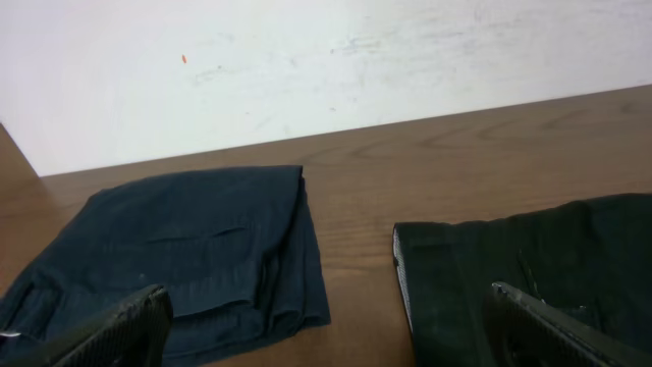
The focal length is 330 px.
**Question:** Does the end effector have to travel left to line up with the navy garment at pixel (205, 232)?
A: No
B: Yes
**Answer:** B

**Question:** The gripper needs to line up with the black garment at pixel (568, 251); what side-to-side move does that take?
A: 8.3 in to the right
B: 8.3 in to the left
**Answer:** A

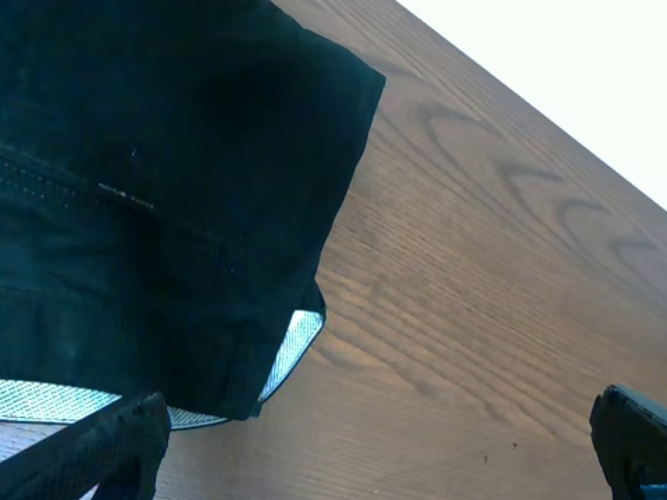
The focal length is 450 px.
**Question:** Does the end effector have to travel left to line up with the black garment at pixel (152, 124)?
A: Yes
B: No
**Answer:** A

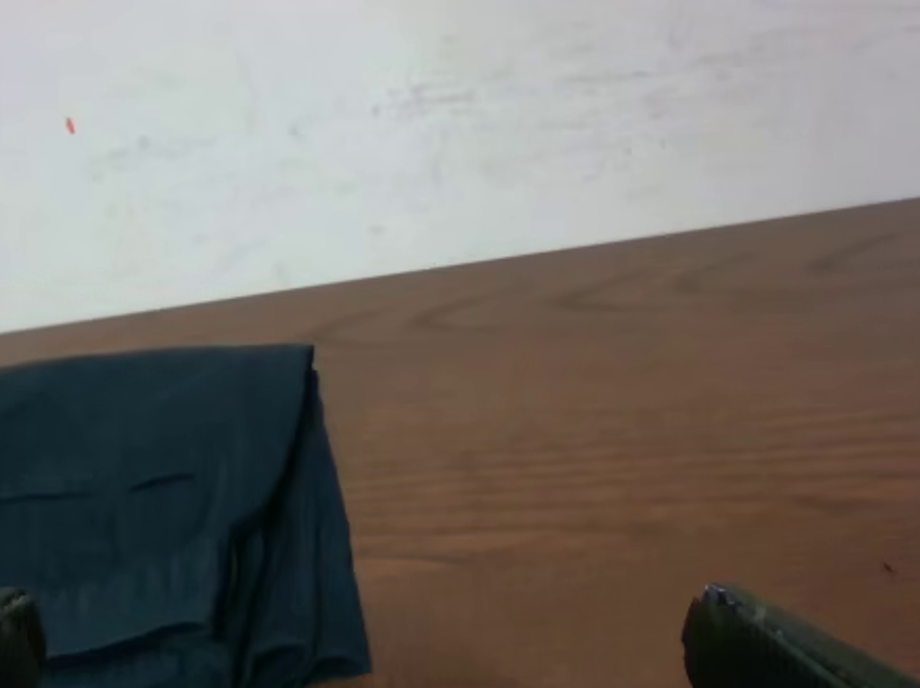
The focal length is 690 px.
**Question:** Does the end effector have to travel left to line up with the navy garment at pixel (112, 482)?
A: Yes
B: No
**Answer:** A

